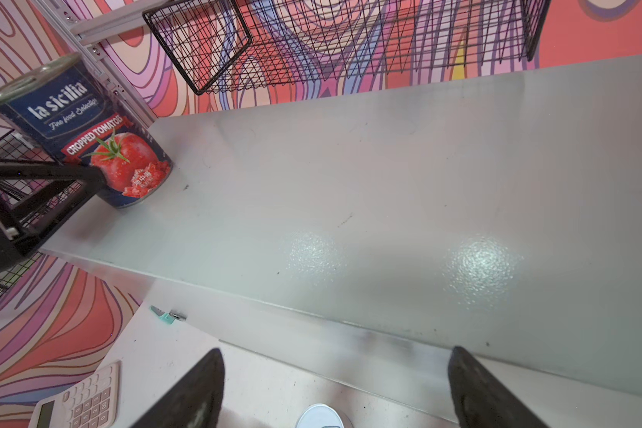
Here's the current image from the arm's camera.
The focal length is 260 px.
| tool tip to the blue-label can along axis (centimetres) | 16.1 |
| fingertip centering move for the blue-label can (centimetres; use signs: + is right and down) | -21.6, -6.9 |
